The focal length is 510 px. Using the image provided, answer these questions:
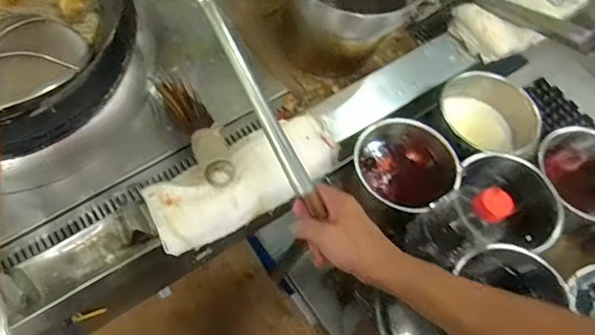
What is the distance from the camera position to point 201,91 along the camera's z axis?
1020mm

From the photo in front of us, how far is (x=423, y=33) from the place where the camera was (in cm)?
120.3

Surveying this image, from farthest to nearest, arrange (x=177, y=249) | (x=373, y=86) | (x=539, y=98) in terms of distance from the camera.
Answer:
(x=539, y=98)
(x=373, y=86)
(x=177, y=249)

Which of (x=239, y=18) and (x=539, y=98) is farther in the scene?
(x=539, y=98)

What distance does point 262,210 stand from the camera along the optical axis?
82.8 centimetres

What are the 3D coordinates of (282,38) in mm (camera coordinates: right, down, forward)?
(-34, -262, 1039)

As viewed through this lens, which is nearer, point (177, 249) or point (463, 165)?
point (177, 249)

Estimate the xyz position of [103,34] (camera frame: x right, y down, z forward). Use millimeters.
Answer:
(-310, -213, 767)

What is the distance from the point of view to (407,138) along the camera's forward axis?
0.899 meters

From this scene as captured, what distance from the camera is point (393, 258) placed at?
619 mm

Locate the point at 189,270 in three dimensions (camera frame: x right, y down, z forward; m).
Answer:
(-0.344, 0.322, 1.605)

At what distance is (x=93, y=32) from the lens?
0.765 metres

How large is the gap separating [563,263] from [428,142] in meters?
0.331

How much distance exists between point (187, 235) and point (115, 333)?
35.24 inches

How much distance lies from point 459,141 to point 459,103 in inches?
5.45

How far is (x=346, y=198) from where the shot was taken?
0.672 m

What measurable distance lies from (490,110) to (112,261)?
2.337 feet

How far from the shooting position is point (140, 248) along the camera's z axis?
0.775 meters

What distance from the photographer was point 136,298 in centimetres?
154.0

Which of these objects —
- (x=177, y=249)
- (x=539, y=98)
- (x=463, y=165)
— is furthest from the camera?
(x=539, y=98)

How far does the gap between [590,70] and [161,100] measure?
6.040ft

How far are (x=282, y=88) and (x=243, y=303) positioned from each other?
84.1cm

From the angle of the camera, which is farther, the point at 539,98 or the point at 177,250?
the point at 539,98
